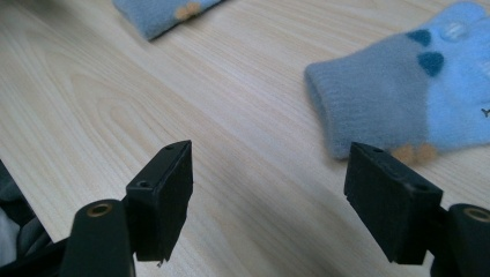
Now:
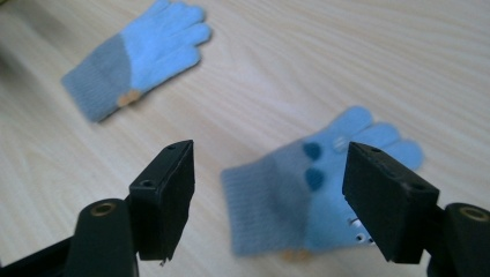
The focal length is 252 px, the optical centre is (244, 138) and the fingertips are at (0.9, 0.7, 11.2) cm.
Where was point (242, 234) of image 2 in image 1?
[346, 125]
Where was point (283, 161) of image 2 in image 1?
[384, 50]
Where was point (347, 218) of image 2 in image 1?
[480, 109]
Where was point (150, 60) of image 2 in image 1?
out of view
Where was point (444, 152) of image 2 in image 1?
out of view
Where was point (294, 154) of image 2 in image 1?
[396, 44]
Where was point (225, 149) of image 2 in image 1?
[302, 56]
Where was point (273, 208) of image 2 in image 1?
[380, 97]
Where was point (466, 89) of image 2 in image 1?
out of view
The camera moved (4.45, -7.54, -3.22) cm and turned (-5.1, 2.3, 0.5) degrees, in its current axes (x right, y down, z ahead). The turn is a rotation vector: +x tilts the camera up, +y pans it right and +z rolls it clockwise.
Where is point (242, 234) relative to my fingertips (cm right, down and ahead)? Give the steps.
In image 1: (346, 125)
Lens distortion: small
Without the rotation = (346, 125) rotated by (5.1, -2.3, -0.5) degrees = (335, 102)
Disparity in y = 102 - 234 = -132 px
Pixels from centre = 102 - 138 = -36 px
Depth = (focal length * move down - pixels from centre * move ahead) / disparity = (252 * (-7.54) - (-36) * (-3.22)) / (-132) = (-1900.08 - 115.92) / (-132) = -2016 / (-132) = 15.3 cm
Right of the camera = (x - centre x) * depth / focal length = (242 - 244) * 15.3 / 252 = -0.1 cm
Down from the camera = (y - centre y) * depth / focal length = (234 - 138) * 15.3 / 252 = 5.8 cm
Offset = (right, down, depth) - fingertips = (-0.1, 5.8, 15.3) - (0.9, 0.7, 11.2) = (-1.0, 5.1, 4.1) cm
Between the fingers? no
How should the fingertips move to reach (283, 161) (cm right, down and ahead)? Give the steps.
In image 1: (384, 50)
Lens distortion: small
Without the rotation = (384, 50) rotated by (5.1, -2.3, -0.5) degrees = (375, 25)
Disparity in y = 25 - 161 = -136 px
Pixels from centre = 25 - 138 = -113 px
Depth = (focal length * move down - pixels from centre * move ahead) / disparity = (252 * (-7.54) - (-113) * (-3.22)) / (-136) = (-1900.08 - 363.86) / (-136) = -2263.94 / (-136) = 16.6 cm
Right of the camera = (x - centre x) * depth / focal length = (283 - 244) * 16.6 / 252 = 2.6 cm
Down from the camera = (y - centre y) * depth / focal length = (161 - 138) * 16.6 / 252 = 1.5 cm
Offset = (right, down, depth) - fingertips = (2.6, 1.5, 16.6) - (0.9, 0.7, 11.2) = (1.7, 0.8, 5.4) cm
Between the fingers? no
